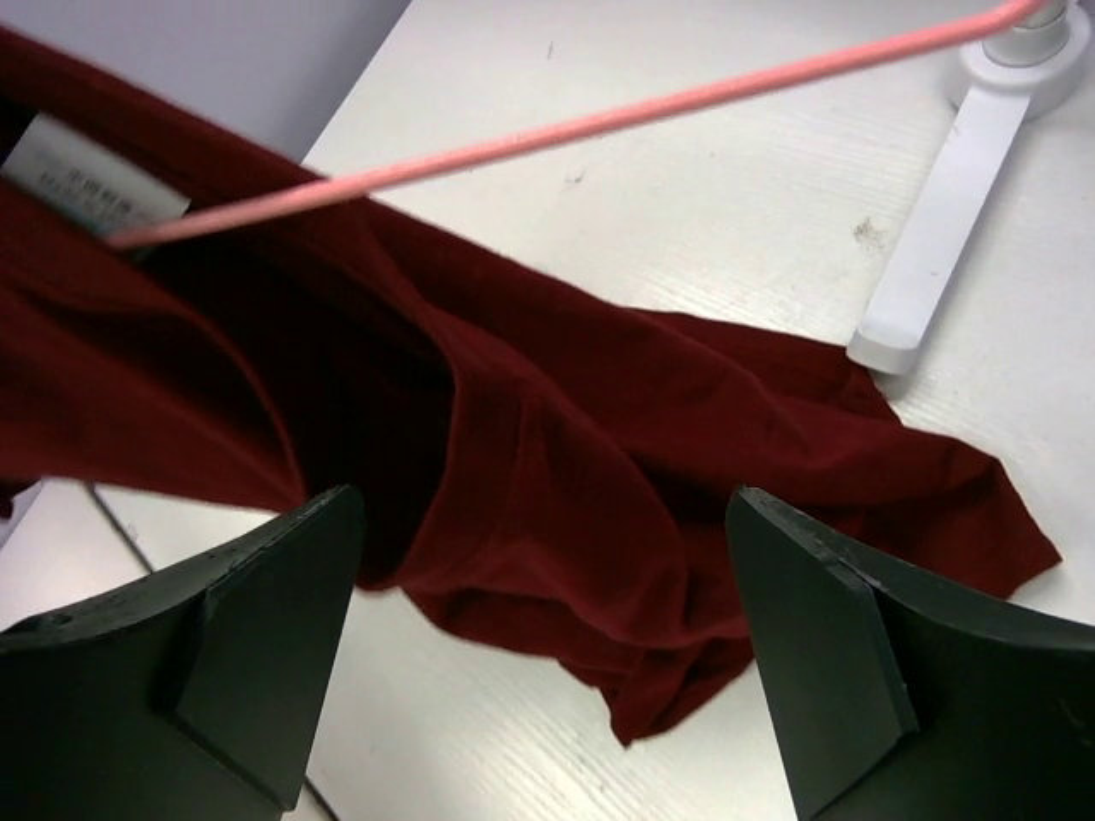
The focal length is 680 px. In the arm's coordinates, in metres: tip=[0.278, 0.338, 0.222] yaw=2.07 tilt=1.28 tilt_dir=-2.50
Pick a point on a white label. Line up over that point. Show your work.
White label: at (55, 163)
Where the gripper would land: (660, 565)
Gap right in the image ≈ -0.074 m
Gap up in the image ≈ 0.062 m
Image right, in the arm's axes = (cos(yaw), sin(yaw)) = (cos(2.07), sin(2.07)) = (-0.479, 0.878)
Image up, in the arm's axes = (-sin(yaw), cos(yaw)) = (-0.878, -0.479)
Move = gap right × image right + gap up × image up = -0.074 × (-0.479, 0.878) + 0.062 × (-0.878, -0.479) = (-0.019, -0.095) m
New position = tip + move = (0.278, 0.338) + (-0.019, -0.095) = (0.259, 0.243) m
Distance to move = √((-0.019)² + (-0.095)²) = 0.097 m
Lined up already (within 0.02 m)? 0.097 ≥ 0.02, so no
